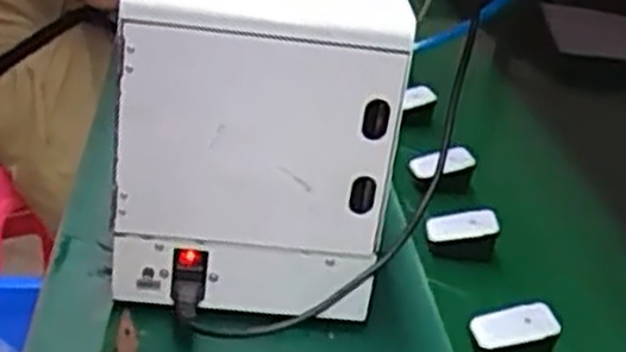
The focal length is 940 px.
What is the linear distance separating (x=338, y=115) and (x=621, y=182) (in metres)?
1.16

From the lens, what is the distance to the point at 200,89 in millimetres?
697

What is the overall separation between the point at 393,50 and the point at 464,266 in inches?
13.13

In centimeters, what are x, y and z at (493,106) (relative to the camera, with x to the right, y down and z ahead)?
(35.8, -13.8, 187.2)

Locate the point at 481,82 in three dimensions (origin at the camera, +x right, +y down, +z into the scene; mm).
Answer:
(335, -186, 1874)

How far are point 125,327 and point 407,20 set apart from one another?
0.33 metres

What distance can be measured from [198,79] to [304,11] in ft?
0.30

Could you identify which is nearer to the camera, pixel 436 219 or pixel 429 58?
pixel 436 219

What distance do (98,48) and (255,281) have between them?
74.8 centimetres

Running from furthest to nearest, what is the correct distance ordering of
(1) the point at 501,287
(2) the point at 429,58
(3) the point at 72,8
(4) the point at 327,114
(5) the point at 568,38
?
(5) the point at 568,38 → (3) the point at 72,8 → (2) the point at 429,58 → (1) the point at 501,287 → (4) the point at 327,114

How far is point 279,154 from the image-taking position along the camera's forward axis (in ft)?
2.37

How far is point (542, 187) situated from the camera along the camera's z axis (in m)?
1.84

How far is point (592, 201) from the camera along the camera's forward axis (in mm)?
1782

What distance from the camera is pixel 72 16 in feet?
4.58

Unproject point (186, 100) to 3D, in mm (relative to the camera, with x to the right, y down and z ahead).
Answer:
(-94, -56, 702)

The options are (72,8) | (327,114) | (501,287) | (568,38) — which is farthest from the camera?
(568,38)

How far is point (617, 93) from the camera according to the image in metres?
1.65

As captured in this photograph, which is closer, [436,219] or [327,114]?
[327,114]

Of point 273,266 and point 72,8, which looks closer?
point 273,266

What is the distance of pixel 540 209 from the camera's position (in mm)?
1850

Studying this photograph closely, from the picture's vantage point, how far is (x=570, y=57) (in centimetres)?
164.2

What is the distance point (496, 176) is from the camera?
1.90 meters

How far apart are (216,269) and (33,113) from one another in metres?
0.76
